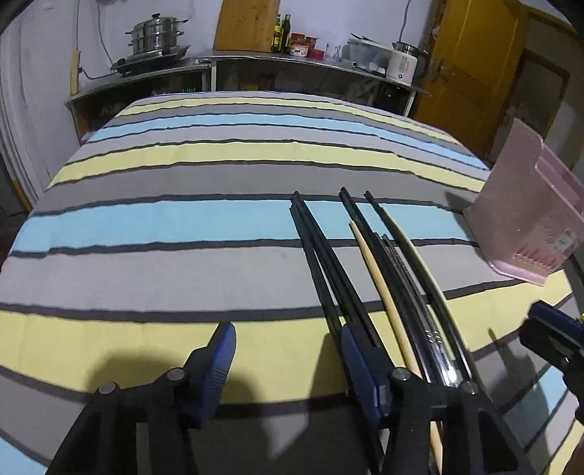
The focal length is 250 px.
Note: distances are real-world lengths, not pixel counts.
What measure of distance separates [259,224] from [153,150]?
177 millimetres

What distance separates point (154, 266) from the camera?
14.3cm

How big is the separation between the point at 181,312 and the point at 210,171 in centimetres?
14.4

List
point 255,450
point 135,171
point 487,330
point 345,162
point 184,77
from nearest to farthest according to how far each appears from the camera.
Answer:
point 255,450 → point 487,330 → point 135,171 → point 345,162 → point 184,77

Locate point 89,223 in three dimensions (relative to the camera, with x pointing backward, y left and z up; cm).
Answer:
(-15.7, 17.3, 1.7)

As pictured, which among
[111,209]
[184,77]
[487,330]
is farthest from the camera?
[184,77]

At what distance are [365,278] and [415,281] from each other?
0.043m

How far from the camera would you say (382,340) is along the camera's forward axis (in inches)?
5.18

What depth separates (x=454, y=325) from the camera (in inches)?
5.55

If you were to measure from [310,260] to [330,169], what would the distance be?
0.126 meters

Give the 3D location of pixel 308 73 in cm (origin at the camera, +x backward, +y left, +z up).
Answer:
(-122.0, -9.4, 97.6)

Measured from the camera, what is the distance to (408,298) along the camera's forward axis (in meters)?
0.151

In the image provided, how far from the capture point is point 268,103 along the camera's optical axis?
0.389m

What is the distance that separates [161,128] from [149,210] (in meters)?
0.187

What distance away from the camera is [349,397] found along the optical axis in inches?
4.19

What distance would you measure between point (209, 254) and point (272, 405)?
0.331 feet

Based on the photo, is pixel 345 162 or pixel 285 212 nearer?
pixel 285 212

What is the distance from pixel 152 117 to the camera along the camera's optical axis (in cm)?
31.7

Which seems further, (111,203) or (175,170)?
(175,170)

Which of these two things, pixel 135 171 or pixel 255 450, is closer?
pixel 255 450

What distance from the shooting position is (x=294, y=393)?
0.106 meters

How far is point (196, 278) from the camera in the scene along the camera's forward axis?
0.143 metres

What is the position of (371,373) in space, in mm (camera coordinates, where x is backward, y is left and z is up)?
(-65, -25, -41)
